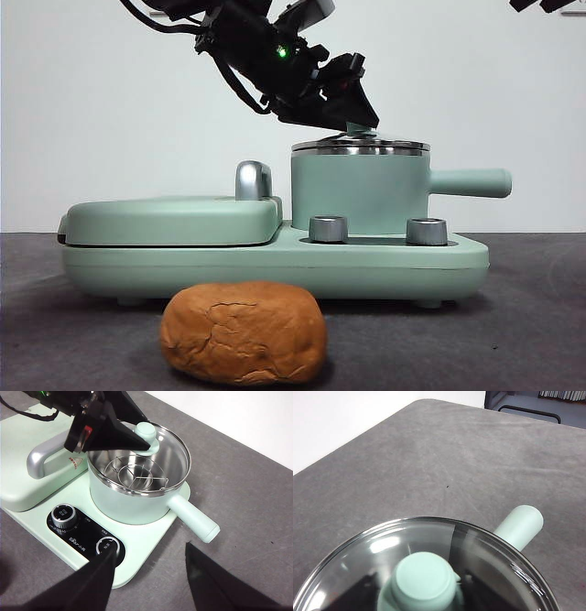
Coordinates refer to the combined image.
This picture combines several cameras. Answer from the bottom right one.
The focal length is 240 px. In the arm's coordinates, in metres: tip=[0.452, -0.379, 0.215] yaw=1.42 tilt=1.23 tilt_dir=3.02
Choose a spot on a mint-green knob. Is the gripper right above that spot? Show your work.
Mint-green knob: at (423, 583)
Where the gripper would land: (421, 578)
Error right in the image ~ 0.002 m
Error up in the image ~ -0.010 m
Image right, in the arm's axes = (cos(yaw), sin(yaw)) = (cos(1.42), sin(1.42)) = (0.150, 0.989)
Image up, in the arm's axes = (-sin(yaw), cos(yaw)) = (-0.989, 0.150)
Move = error right * image right + error up * image up = 0.002 * (0.150, 0.989) + (-0.010) * (-0.989, 0.150) = (0.010, 0.000) m
Target = tip + move = (0.452, -0.379) + (0.010, 0.000) = (0.462, -0.379) m
Length of the move = sqrt(0.010**2 + 0.000**2) = 0.010 m
Lined up (within 0.02 m)? 0.010 < 0.02, so yes
